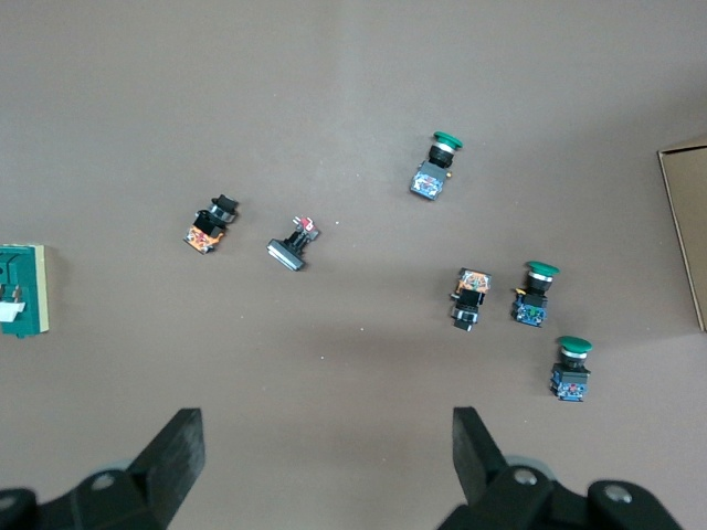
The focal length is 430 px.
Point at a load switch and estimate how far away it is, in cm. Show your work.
Position in the image: (22, 290)
Edges: (24, 245), (24, 337)
Span in pixels = 337 - 245 = 92 px
True span ≈ 12.2 cm
Distance = focal length · true span / span in pixels = 430 · 12.2 / 92 = 57.0 cm
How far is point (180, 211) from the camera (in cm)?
56.2
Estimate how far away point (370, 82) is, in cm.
53.1
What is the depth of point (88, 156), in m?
0.558
